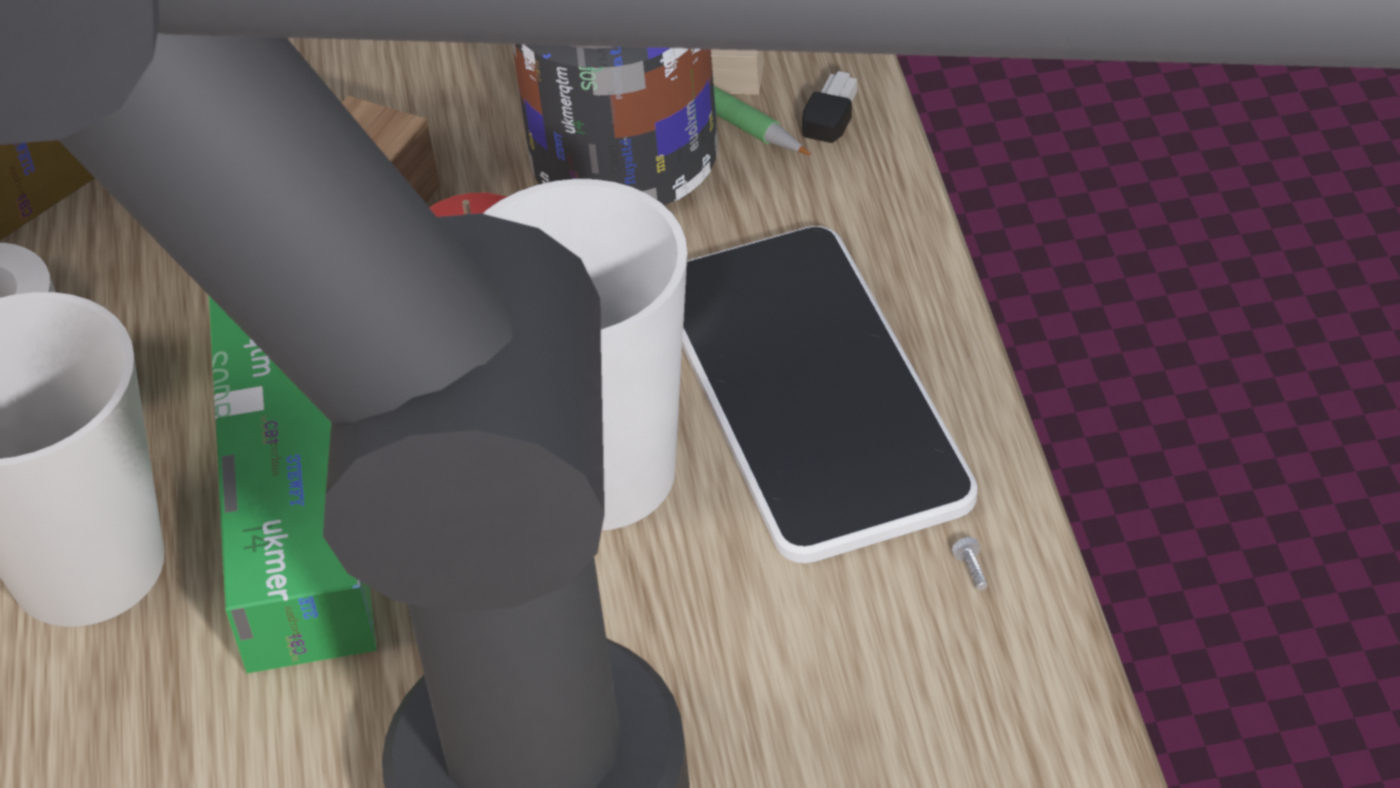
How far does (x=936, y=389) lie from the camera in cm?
92.5

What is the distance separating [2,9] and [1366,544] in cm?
155.4

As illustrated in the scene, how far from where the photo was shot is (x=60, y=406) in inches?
34.49

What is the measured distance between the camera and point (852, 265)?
3.156 ft

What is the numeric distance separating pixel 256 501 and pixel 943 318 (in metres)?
0.273

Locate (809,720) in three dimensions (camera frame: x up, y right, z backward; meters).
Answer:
(-0.110, 0.037, -0.827)

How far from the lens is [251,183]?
22.61 inches

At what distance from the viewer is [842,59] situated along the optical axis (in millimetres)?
1060

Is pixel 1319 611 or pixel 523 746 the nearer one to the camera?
pixel 523 746

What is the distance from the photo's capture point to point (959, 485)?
882mm

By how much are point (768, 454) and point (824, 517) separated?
0.120ft

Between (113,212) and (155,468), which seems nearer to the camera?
(155,468)

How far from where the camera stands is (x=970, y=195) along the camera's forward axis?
2.205 meters

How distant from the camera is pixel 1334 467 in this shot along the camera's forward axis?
196.3cm

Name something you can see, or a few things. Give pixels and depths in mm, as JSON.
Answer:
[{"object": "phone", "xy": [818, 397], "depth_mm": 915}, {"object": "bolt", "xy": [968, 555], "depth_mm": 862}]

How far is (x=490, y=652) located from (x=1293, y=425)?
4.594 feet

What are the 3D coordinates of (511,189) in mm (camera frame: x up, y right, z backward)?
(84, -78, -1017)

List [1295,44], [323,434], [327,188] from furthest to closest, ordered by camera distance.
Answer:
1. [323,434]
2. [327,188]
3. [1295,44]
